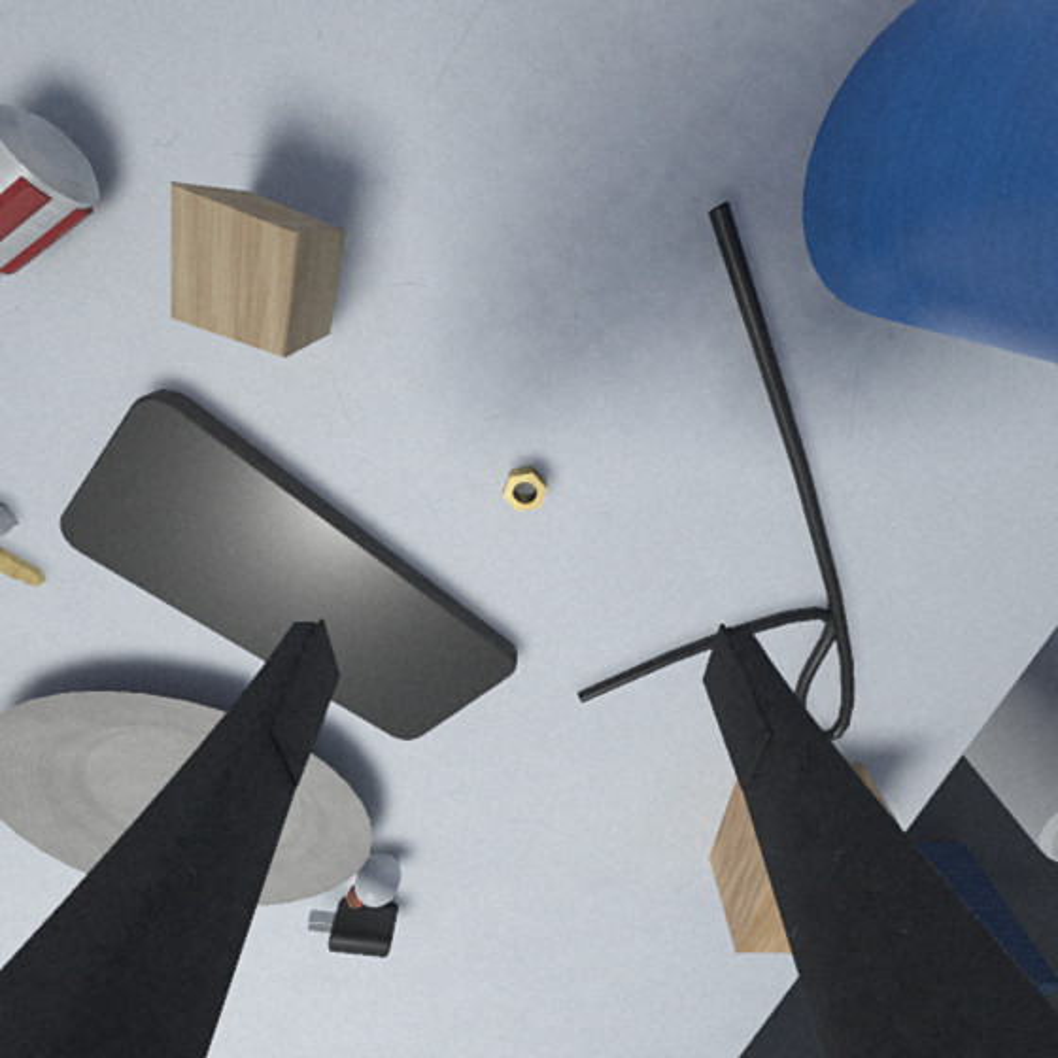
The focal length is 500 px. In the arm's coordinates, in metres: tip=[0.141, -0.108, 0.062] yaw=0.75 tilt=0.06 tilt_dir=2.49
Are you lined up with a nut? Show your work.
Nut: at (529, 497)
Where the gripper would land: (526, 493)
Gap right in the picture ≈ 0.001 m
Gap up in the picture ≈ 0.000 m
Picture right, in the arm's axes = (cos(yaw), sin(yaw)) = (cos(0.75), sin(0.75)) = (0.732, 0.682)
Picture up, in the arm's axes = (-sin(yaw), cos(yaw)) = (-0.682, 0.732)
Move = gap right × picture right + gap up × picture up = 0.001 × (0.732, 0.682) + 0.000 × (-0.682, 0.732) = (0.001, 0.001) m
Target = tip + move = (0.141, -0.108) + (0.001, 0.001) = (0.142, -0.107) m
Distance to move = √(0.001² + 0.001²) = 0.001 m
Lined up (within 0.02 m)? 0.001 < 0.02, so yes
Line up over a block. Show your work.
Block: at (252, 269)
Where the gripper would land: (526, 493)
Gap right in the picture ≈ -0.060 m
Gap up in the picture ≈ 0.069 m
Picture right, in the arm's axes = (cos(yaw), sin(yaw)) = (cos(0.75), sin(0.75)) = (0.732, 0.682)
Picture up, in the arm's axes = (-sin(yaw), cos(yaw)) = (-0.682, 0.732)
Move = gap right × picture right + gap up × picture up = -0.060 × (0.732, 0.682) + 0.069 × (-0.682, 0.732) = (-0.091, 0.010) m
Target = tip + move = (0.141, -0.108) + (-0.091, 0.010) = (0.050, -0.098) m
Distance to move = √((-0.091)² + 0.010²) = 0.092 m
Already lined up (within 0.02 m)? 0.092 ≥ 0.02, so no
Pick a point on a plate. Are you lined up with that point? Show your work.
Plate: at (125, 758)
Where the gripper would land: (526, 493)
Gap right in the picture ≈ -0.192 m
Gap up in the picture ≈ -0.146 m
Picture right, in the arm's axes = (cos(yaw), sin(yaw)) = (cos(0.75), sin(0.75)) = (0.732, 0.682)
Picture up, in the arm's axes = (-sin(yaw), cos(yaw)) = (-0.682, 0.732)
Move = gap right × picture right + gap up × picture up = -0.192 × (0.732, 0.682) + (-0.146) × (-0.682, 0.732) = (-0.041, -0.238) m
Target = tip + move = (0.141, -0.108) + (-0.041, -0.238) = (0.100, -0.346) m
Distance to move = √((-0.041)² + (-0.238)²) = 0.242 m
Lined up (within 0.02 m)? 0.242 ≥ 0.02, so no
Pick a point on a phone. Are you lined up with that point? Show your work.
Phone: at (276, 565)
Where the gripper would land: (526, 493)
Gap right in the picture ≈ -0.088 m
Gap up in the picture ≈ -0.026 m
Picture right, in the arm's axes = (cos(yaw), sin(yaw)) = (cos(0.75), sin(0.75)) = (0.732, 0.682)
Picture up, in the arm's axes = (-sin(yaw), cos(yaw)) = (-0.682, 0.732)
Move = gap right × picture right + gap up × picture up = -0.088 × (0.732, 0.682) + (-0.026) × (-0.682, 0.732) = (-0.047, -0.079) m
Target = tip + move = (0.141, -0.108) + (-0.047, -0.079) = (0.094, -0.187) m
Distance to move = √((-0.047)² + (-0.079)²) = 0.092 m
Lined up (within 0.02 m)? 0.092 ≥ 0.02, so no
